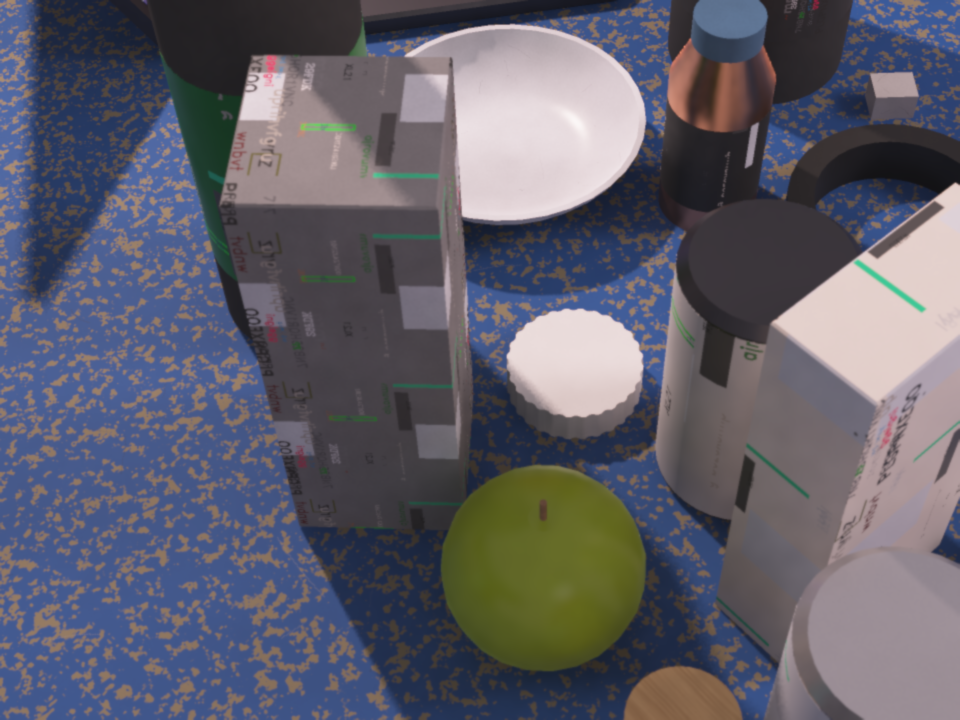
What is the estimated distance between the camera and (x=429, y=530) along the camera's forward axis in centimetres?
58.8

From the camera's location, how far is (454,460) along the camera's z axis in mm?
547

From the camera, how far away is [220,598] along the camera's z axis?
573 mm

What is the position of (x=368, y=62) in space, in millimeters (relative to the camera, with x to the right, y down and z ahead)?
(-36, -96, 479)

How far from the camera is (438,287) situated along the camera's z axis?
1.535ft

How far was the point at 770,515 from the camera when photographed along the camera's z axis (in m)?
0.491

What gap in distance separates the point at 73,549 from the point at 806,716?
0.305 metres

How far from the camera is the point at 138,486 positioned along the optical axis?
1.986 feet

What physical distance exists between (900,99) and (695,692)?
36.0 centimetres

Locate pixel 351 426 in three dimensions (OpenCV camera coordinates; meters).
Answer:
(-0.046, 0.024, 0.532)

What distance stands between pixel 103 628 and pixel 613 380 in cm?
22.5

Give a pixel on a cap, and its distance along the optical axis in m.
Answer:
[574, 373], 0.613 m

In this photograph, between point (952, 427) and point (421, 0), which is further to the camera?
point (421, 0)

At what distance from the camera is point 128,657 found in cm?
55.9

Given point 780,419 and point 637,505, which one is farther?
point 637,505

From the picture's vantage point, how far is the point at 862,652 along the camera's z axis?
1.371ft

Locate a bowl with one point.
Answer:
(537, 120)

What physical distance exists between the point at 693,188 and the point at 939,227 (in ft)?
0.715

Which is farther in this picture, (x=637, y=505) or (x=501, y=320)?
(x=501, y=320)
